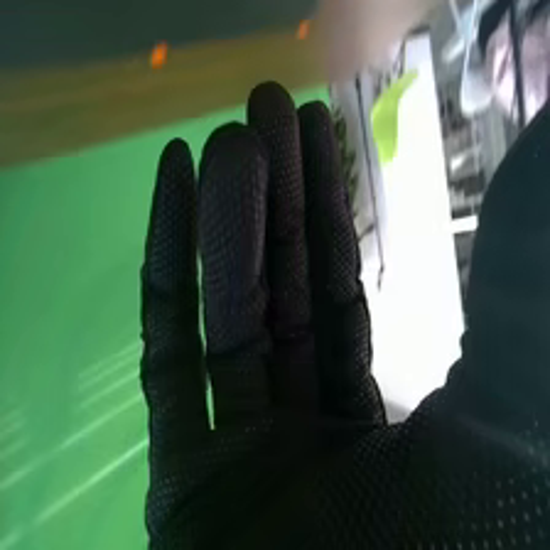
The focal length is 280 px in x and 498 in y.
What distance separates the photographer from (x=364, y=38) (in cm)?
37.1

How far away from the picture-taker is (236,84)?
338 millimetres

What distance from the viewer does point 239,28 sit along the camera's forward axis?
25.6 centimetres

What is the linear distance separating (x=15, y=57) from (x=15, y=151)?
0.108m

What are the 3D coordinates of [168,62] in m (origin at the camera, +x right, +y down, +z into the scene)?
(-0.101, -0.109, 0.254)

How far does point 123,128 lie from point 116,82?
0.071m

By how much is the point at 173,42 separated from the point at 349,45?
0.782 ft

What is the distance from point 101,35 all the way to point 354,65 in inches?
13.63

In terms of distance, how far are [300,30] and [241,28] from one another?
0.247 ft

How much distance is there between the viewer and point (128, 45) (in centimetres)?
21.8

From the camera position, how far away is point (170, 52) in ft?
0.800

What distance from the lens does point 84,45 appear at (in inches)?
7.94

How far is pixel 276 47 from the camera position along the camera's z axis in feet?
1.008

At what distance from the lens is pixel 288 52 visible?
323mm

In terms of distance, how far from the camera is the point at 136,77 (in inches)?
9.90

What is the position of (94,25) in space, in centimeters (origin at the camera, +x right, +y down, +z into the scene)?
(-12.8, -9.8, 19.3)

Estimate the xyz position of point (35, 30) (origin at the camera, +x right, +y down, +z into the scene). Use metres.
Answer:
(-0.157, -0.088, 0.179)

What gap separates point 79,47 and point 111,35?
2.3 cm
